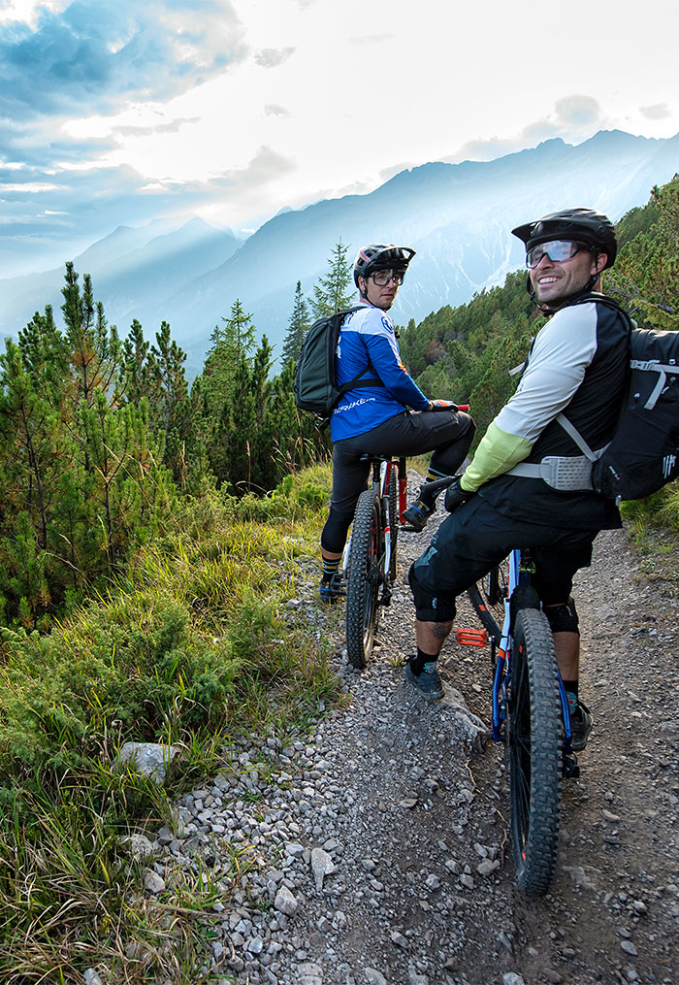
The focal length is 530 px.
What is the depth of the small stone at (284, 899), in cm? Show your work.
Endpoints: (285, 886), (285, 915)
Actual size ~ 11.1 cm
Apparent size = 915 - 886 = 29 px
Depth = focal length * actual size / apparent size = 530 * 11.1 / 29 = 202.9 cm
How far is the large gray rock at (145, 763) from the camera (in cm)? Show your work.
Endpoints: (122, 746), (167, 769)
Actual size ~ 23.3 cm
Apparent size = sqrt((167 - 122)**2 + (769 - 746)**2) = 51 px
Depth = focal length * actual size / apparent size = 530 * 23.3 / 51 = 242.1 cm
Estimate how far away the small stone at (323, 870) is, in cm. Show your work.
Endpoints: (313, 848), (322, 889)
Actual size ~ 17.9 cm
Apparent size = sqrt((322 - 313)**2 + (889 - 848)**2) = 42 px
Depth = focal length * actual size / apparent size = 530 * 17.9 / 42 = 225.9 cm
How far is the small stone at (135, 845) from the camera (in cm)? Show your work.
Endpoints: (123, 836), (146, 858)
Actual size ~ 12.7 cm
Apparent size = sqrt((146 - 123)**2 + (858 - 836)**2) = 32 px
Depth = focal length * actual size / apparent size = 530 * 12.7 / 32 = 210.3 cm
